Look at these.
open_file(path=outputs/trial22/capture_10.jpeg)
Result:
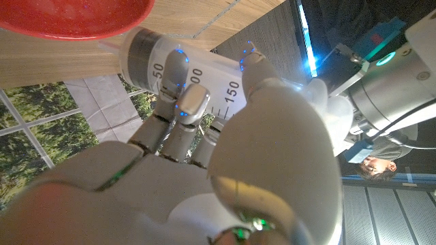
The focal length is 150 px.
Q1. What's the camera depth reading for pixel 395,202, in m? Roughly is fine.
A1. 1.38 m

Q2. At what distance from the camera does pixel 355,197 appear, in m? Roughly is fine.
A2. 1.49 m

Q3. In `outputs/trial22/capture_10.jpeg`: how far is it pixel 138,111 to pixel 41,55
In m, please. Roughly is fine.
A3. 0.29 m

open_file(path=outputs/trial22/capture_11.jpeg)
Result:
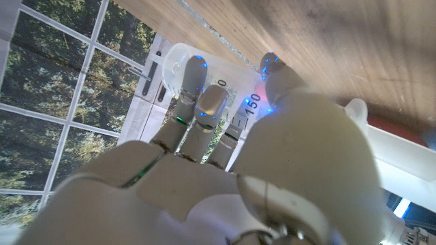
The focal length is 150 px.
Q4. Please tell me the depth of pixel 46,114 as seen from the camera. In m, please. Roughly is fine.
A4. 0.36 m

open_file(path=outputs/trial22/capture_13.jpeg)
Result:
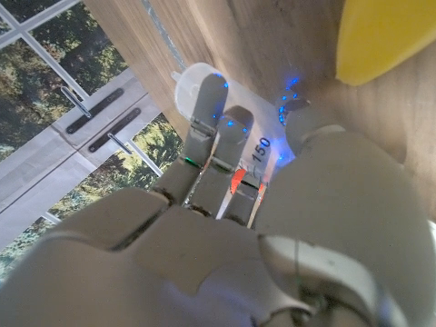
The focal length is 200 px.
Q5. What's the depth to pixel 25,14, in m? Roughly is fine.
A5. 0.38 m

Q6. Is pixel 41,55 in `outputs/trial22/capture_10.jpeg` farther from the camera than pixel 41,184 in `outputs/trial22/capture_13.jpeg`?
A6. no

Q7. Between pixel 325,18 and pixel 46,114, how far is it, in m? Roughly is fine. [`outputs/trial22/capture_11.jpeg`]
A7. 0.56 m

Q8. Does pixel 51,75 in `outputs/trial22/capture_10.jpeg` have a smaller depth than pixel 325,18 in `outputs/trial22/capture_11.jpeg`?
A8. no

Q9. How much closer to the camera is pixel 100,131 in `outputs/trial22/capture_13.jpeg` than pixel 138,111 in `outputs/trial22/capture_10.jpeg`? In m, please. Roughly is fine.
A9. 0.13 m

